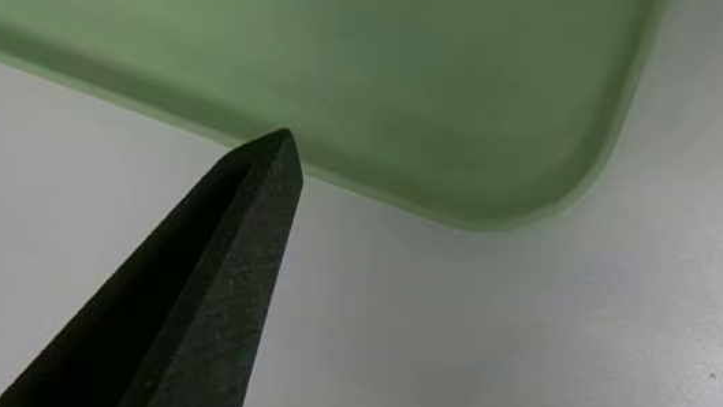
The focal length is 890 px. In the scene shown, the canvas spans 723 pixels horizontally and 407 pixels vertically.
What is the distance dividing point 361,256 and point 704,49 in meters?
0.108

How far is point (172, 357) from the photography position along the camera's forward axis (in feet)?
0.280

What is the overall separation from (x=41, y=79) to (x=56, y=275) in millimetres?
56

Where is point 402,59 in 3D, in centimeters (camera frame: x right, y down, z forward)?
(1.2, -3.8, 23.8)

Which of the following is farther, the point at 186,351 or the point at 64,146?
the point at 64,146

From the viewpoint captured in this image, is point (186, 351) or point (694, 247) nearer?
point (186, 351)

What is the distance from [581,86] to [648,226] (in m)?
0.041

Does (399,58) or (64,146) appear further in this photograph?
(64,146)

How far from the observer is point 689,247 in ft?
0.738

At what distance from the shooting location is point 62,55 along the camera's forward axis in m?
0.264

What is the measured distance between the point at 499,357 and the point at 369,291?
40mm

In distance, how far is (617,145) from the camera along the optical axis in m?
0.226

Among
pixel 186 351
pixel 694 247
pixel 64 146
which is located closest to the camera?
pixel 186 351

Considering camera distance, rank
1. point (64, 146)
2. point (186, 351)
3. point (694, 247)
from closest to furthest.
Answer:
1. point (186, 351)
2. point (694, 247)
3. point (64, 146)

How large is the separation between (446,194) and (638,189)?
0.052m

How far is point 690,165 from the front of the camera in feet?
0.726

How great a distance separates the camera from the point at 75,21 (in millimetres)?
262

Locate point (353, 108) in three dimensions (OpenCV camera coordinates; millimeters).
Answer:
(-1, -25, 244)

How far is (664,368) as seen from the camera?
0.232 m

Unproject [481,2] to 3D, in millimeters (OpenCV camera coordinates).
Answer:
(32, -52, 230)

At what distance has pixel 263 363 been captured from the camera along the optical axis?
0.265 meters

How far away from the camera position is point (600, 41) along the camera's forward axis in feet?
0.730
